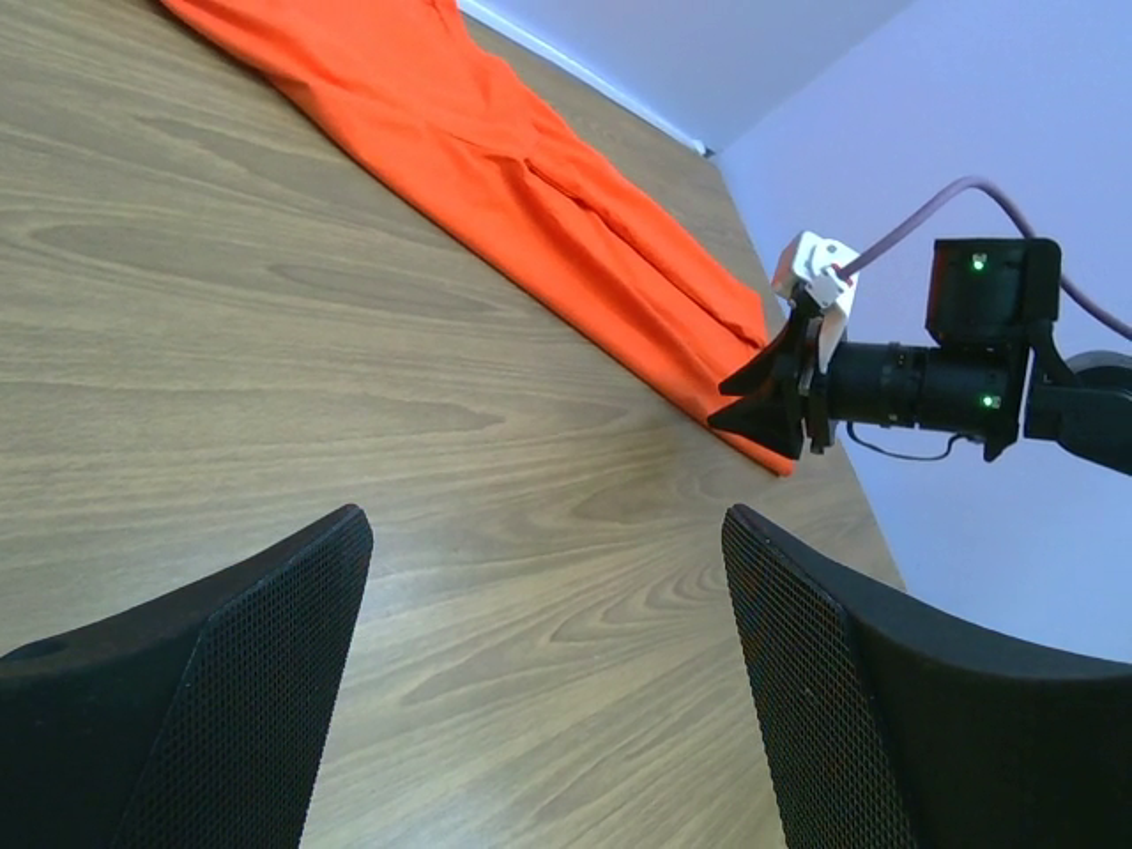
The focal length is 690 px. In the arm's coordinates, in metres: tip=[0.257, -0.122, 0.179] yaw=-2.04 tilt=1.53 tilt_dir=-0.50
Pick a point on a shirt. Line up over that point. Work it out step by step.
Shirt: pixel (531, 195)
Where the gripper would land: (230, 683)
Error right in the picture ≈ 0.104 m
Error up in the picture ≈ 0.368 m
Picture right, in the arm's axes = (cos(yaw), sin(yaw)) = (cos(-2.04), sin(-2.04)) = (-0.452, -0.892)
Picture up, in the arm's axes = (-sin(yaw), cos(yaw)) = (0.892, -0.452)
Move = error right · picture right + error up · picture up = 0.104 · (-0.452, -0.892) + 0.368 · (0.892, -0.452) = (0.281, -0.259) m
Target = tip + move = (0.257, -0.122) + (0.281, -0.259) = (0.538, -0.381) m
Length of the move = √(0.281² + (-0.259)²) = 0.382 m
Lined up already (within 0.02 m)? 0.382 ≥ 0.02, so no
